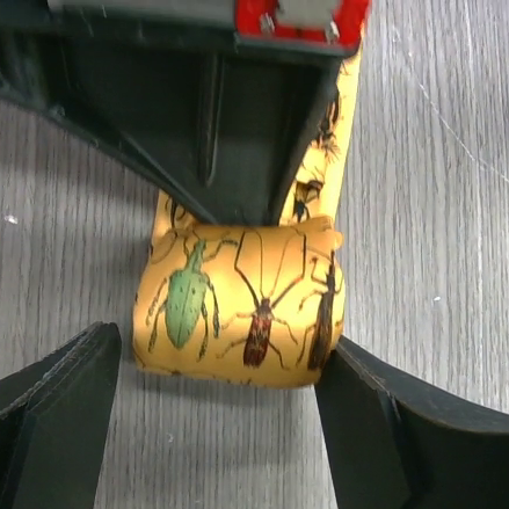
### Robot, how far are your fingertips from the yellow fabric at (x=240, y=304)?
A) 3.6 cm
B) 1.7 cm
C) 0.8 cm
A

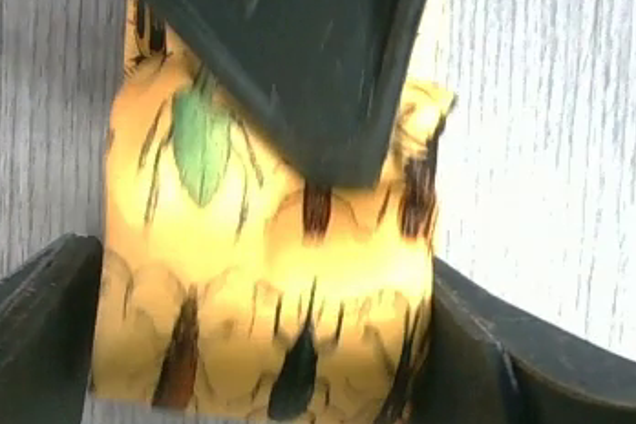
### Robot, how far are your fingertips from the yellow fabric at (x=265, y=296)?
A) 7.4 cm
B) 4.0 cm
B

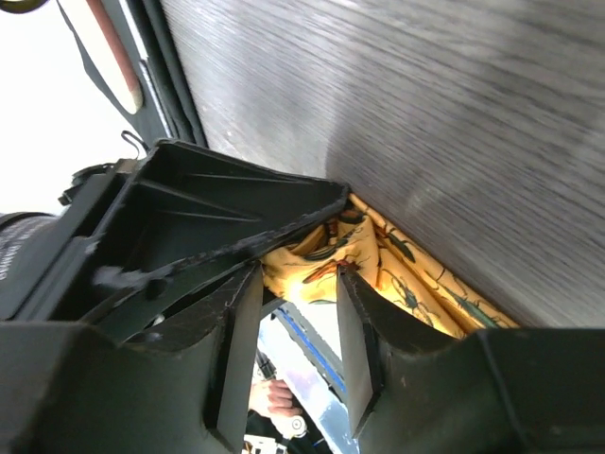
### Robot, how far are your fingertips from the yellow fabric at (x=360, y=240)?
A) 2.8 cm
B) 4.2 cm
A

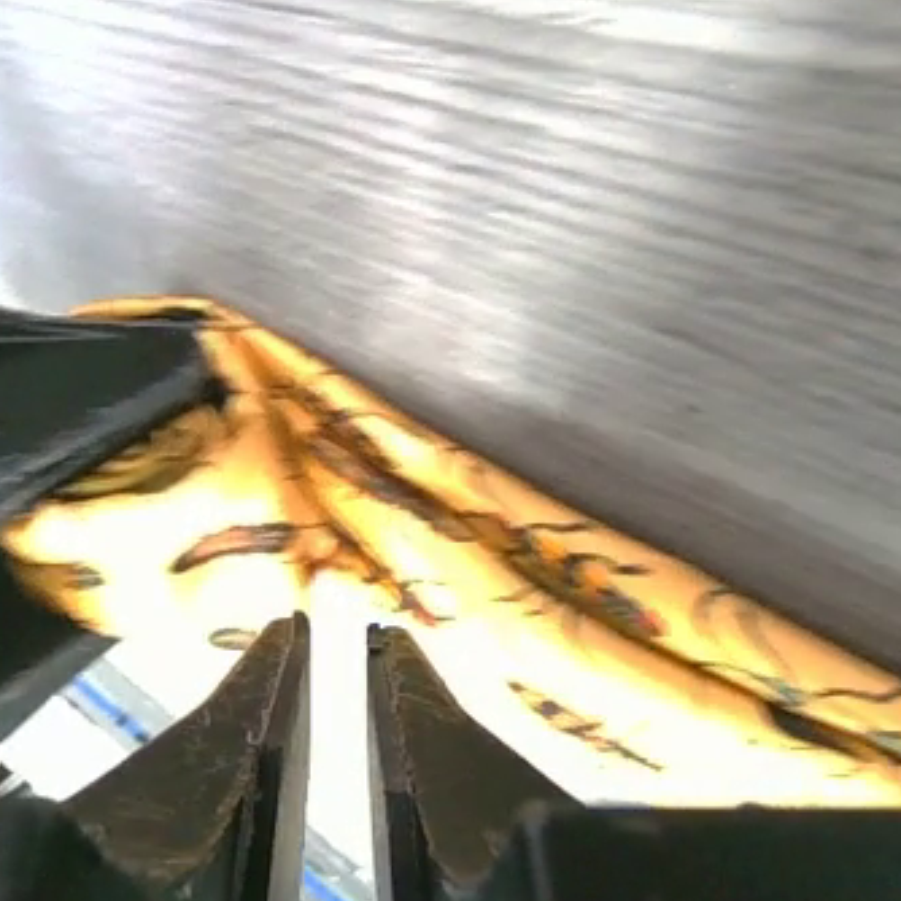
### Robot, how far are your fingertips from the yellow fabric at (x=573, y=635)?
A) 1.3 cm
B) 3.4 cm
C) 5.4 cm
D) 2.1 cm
B

